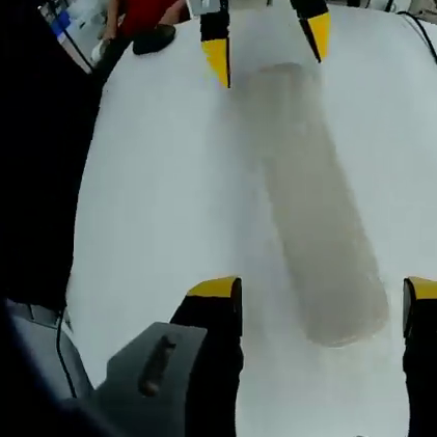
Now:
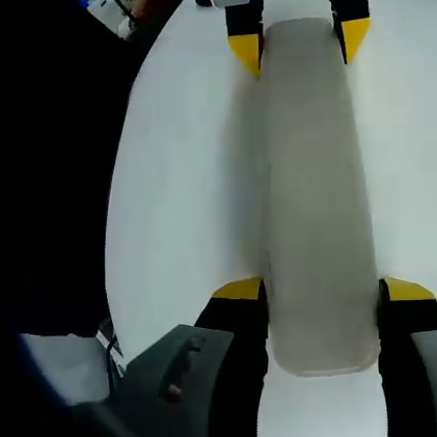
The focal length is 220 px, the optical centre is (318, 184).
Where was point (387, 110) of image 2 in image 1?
[213, 130]
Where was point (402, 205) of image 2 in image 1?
[205, 201]
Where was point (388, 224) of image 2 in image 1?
[194, 215]
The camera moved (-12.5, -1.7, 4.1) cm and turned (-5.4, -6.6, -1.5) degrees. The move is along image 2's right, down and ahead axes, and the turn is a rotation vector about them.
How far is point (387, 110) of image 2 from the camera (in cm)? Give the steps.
Same point in image 1: (213, 130)
Lens distortion: too large to triangulate
Depth by eye: about 14.6 cm
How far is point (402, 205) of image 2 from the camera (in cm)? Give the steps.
Same point in image 1: (205, 201)
Lens distortion: too large to triangulate
Depth by eye: about 13.0 cm
